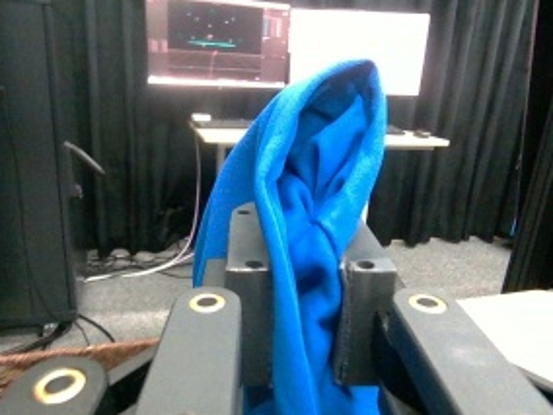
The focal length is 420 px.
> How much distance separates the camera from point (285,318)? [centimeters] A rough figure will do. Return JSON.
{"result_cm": 8}
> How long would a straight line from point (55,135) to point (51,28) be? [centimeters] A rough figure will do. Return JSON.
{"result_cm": 30}
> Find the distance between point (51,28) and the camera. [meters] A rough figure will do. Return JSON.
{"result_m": 1.17}
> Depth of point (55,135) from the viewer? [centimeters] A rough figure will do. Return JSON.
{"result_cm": 125}
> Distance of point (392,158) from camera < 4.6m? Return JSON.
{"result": true}
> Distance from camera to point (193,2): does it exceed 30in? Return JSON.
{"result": true}
